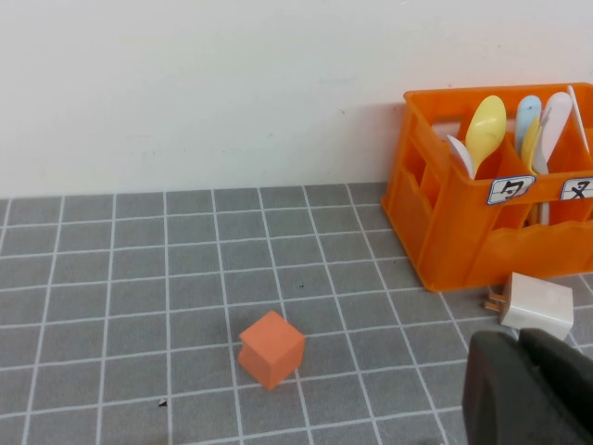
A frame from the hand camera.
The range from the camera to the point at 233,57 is 517 mm.
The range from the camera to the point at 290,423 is 427 mm.
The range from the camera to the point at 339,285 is 534 mm.
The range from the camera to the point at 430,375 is 468 mm.
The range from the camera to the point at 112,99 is 530 mm.
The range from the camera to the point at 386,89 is 568 mm.
